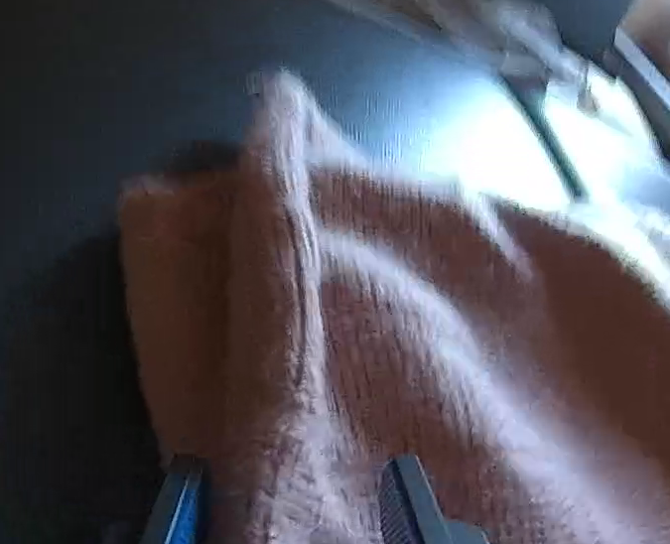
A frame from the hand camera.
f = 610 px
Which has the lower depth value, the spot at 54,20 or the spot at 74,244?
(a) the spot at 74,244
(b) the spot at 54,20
a
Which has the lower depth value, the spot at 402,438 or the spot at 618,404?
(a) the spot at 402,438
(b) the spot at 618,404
a
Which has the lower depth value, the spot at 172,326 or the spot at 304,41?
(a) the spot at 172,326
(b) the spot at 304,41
a
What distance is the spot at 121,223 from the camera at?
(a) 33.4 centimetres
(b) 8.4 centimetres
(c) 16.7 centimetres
c
